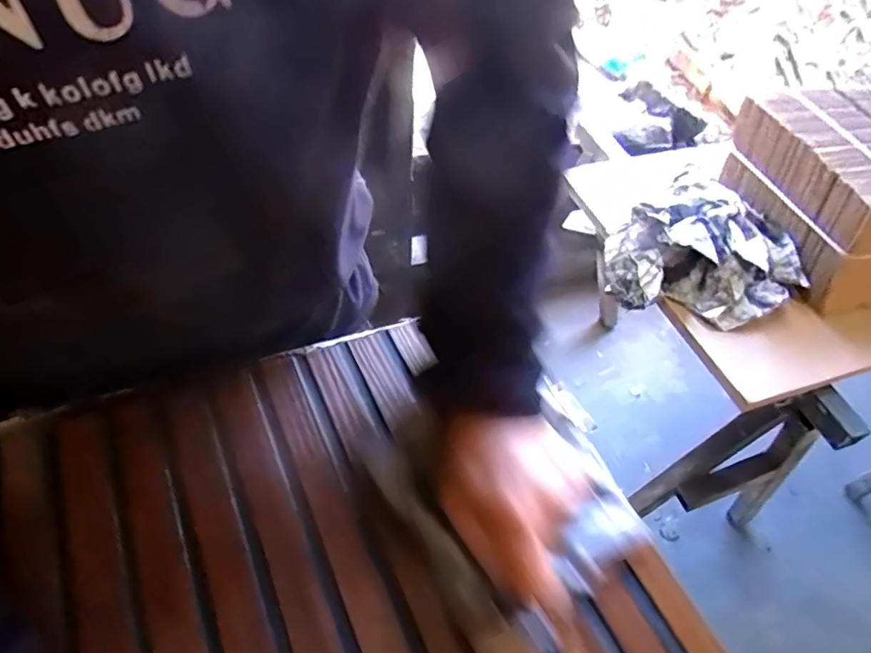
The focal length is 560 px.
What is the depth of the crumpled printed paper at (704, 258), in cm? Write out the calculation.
Opposite edges: (632, 207), (764, 315)
True size ≈ 25.4 cm
Size in pixels = √((764 − 632)² + (315 − 207)²) = 171 px
Depth = focal length × true size ÷ size in pixels = 560 × 25.4 ÷ 171 = 83.2 cm
